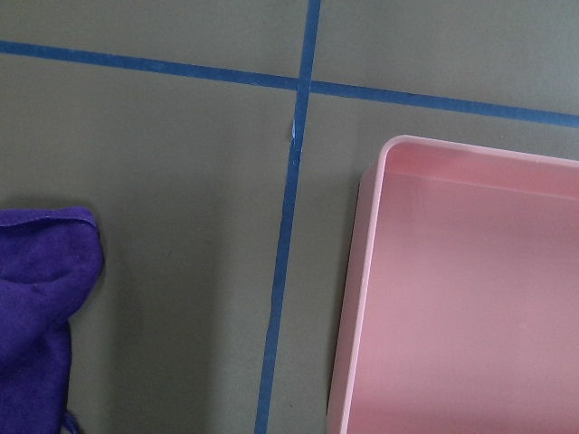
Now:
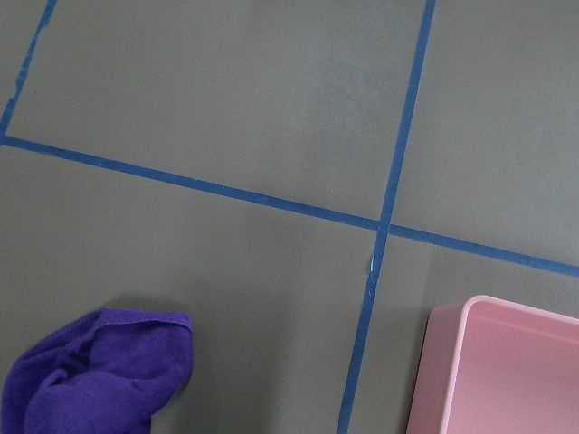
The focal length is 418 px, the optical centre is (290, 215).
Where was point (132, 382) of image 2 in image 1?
[31, 287]
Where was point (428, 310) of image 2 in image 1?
[359, 174]
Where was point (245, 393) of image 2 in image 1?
[168, 285]
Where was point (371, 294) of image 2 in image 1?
[295, 164]
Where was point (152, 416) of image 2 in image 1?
[68, 319]
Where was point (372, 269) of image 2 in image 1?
[294, 135]
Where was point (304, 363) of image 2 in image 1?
[228, 247]
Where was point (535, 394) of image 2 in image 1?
[476, 249]
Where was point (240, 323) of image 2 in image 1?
[151, 212]
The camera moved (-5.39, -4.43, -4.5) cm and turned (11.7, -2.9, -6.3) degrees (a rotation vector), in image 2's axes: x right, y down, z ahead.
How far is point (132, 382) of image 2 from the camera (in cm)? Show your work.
Match in image 1: (31, 287)
Lens distortion: small
Corrected for the turn = (31, 287) rotated by (-11.7, 2.9, 6.3) degrees = (36, 346)
Parallax in x = 36 - 132 = -96 px
Pixels from centre = 36 - 290 = -254 px
Depth = (focal length · move right - pixels from centre · move ahead) / parallax = (418 · (-5.39) - (-254) · (-4.5)) / (-96) = (-2253.02 - 1143) / (-96) = -3396.02 / (-96) = 35.4 cm
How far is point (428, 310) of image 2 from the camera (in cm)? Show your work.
Match in image 1: (359, 174)
Lens distortion: small
Corrected for the turn = (359, 174) rotated by (-11.7, 2.9, 6.3) degrees = (381, 269)
Parallax in x = 381 - 428 = -47 px
Pixels from centre = 381 - 290 = 91 px
Depth = (focal length · move right - pixels from centre · move ahead) / parallax = (418 · (-5.39) - 91 · (-4.5)) / (-47) = (-2253.02 - (-409.5)) / (-47) = -1843.52 / (-47) = 39.2 cm
